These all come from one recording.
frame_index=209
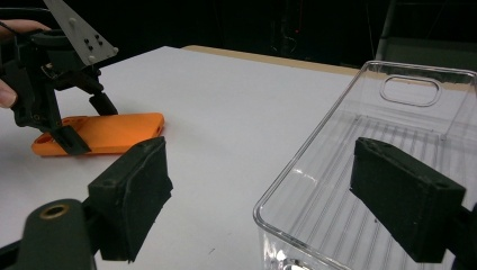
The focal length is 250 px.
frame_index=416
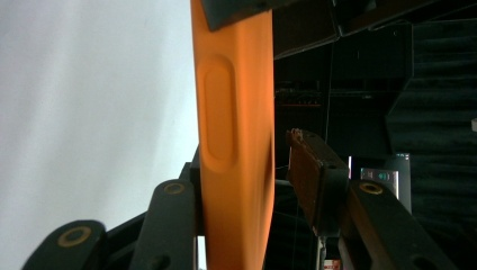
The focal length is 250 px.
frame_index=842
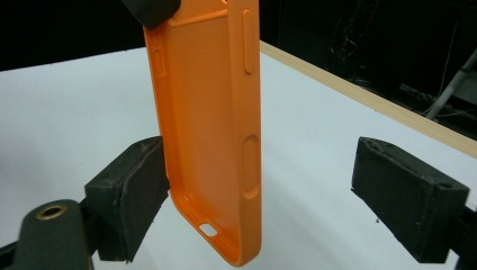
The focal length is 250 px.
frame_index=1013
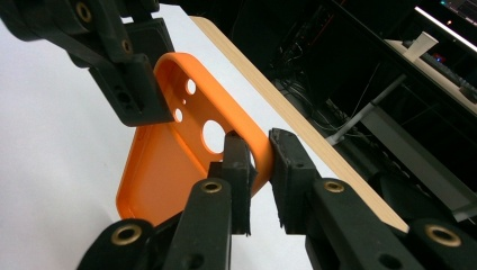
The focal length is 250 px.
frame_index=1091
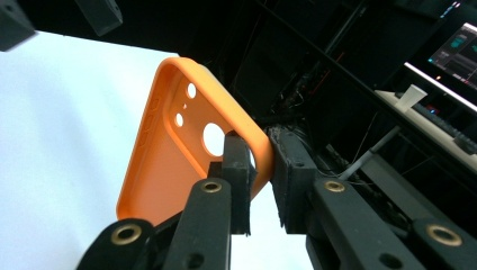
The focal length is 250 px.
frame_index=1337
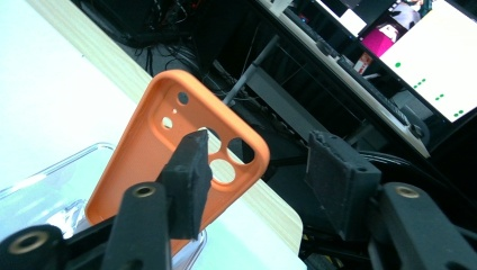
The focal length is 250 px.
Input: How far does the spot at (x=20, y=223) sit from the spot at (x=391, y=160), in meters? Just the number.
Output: 0.588
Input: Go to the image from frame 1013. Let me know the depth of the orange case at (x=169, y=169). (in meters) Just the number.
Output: 0.144
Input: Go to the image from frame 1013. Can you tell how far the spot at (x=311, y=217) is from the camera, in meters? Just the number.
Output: 0.071
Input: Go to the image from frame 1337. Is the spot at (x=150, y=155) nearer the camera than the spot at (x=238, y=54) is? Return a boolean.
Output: true
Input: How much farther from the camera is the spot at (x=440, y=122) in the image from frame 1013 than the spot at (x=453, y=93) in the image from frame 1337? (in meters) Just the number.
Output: 0.380
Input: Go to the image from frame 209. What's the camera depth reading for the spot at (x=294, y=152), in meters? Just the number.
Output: 0.276
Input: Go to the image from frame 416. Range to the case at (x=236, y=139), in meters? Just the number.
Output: 0.052
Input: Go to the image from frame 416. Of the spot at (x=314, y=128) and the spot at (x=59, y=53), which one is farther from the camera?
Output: spot at (x=314, y=128)
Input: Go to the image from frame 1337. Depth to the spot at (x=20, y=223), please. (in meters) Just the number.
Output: 0.173
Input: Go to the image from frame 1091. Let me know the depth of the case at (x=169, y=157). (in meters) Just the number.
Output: 0.133
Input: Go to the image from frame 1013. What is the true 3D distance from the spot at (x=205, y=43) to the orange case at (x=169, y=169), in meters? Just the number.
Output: 0.410
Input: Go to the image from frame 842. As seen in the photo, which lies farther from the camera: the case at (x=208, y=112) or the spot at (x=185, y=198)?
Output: spot at (x=185, y=198)
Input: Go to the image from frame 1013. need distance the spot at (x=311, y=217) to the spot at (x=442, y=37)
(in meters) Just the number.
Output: 1.631
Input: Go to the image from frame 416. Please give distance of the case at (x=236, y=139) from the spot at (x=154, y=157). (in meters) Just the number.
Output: 0.185
